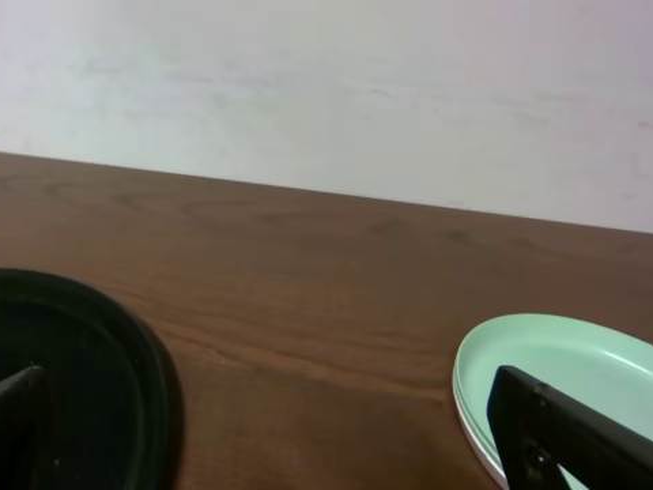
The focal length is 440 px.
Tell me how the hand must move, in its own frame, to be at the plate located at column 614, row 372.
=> Right 10.1 inches; down 5.9 inches; forward 7.3 inches.
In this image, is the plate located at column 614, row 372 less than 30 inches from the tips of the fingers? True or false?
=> True.
